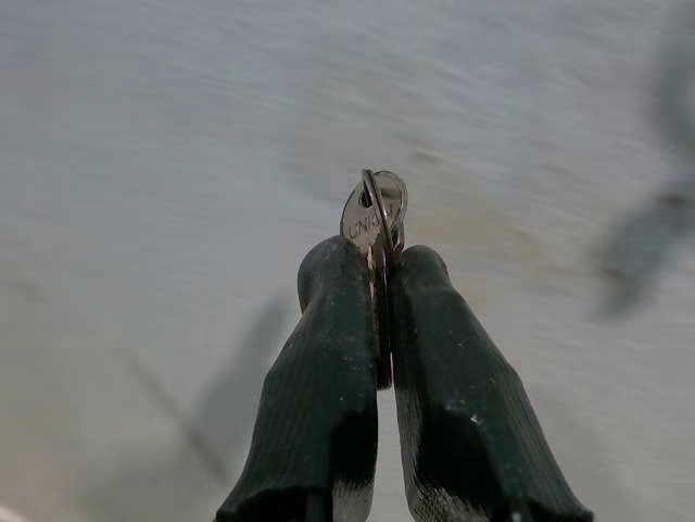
The distance from the camera to the key seen at (371, 213) is 11.0cm.
The distance from the camera to the surface at (397, 135) is 14.2cm.
The camera is separated from the surface at (646, 176) by 12.1cm.
Measured from the camera, the surface at (160, 139) is 18.2cm away.
Comparing the surface at (162, 269) with the surface at (273, 102), the object at greater depth is the surface at (162, 269).
Of the surface at (226, 171) and the surface at (584, 124), the one sitting further away is the surface at (226, 171).
The Euclidean distance from the surface at (584, 124) to the surface at (397, 135) measures 5.4cm.
